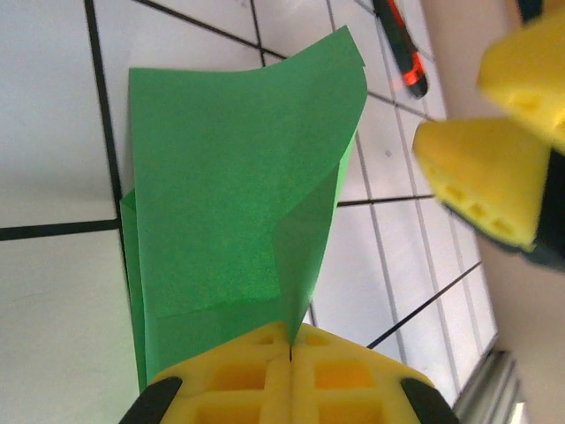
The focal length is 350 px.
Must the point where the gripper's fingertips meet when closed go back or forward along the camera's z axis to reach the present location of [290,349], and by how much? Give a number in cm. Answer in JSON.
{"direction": "back", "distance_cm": 1.9}

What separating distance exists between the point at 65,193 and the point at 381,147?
0.864 feet

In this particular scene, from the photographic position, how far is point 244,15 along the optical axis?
0.21m

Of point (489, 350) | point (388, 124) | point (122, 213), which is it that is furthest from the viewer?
point (489, 350)

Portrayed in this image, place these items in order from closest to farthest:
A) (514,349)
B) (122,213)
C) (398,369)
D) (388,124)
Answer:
(398,369) < (122,213) < (388,124) < (514,349)

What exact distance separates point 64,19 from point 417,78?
35.4 centimetres

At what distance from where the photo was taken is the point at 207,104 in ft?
0.45

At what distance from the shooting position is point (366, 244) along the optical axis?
0.861 feet

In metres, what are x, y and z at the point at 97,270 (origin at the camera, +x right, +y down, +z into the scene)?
(-0.064, 0.020, 0.121)

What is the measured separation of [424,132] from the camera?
147 millimetres

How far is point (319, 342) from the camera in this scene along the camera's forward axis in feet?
0.26

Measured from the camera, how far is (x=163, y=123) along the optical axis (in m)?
0.13

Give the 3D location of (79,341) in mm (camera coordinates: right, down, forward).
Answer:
(-66, 42, 113)

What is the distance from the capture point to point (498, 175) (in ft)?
0.46

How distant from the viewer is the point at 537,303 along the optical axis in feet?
1.64

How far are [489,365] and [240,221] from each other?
473mm

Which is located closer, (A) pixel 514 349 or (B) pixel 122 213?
(B) pixel 122 213

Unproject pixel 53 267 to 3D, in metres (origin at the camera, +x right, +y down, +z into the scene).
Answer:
(-0.073, 0.017, 0.111)

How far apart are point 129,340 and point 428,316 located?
281 mm

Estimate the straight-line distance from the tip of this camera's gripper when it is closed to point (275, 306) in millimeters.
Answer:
17

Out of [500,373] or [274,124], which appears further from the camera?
[500,373]

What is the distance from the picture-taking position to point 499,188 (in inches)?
5.55

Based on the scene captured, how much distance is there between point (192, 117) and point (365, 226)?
0.17 m

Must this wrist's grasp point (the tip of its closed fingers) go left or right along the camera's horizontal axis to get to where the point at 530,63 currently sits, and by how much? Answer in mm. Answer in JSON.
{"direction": "right", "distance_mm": 61}

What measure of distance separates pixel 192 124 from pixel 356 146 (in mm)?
176

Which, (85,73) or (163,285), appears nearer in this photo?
(163,285)

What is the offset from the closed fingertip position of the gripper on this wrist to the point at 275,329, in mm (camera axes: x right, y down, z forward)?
(-3, -6, -9)
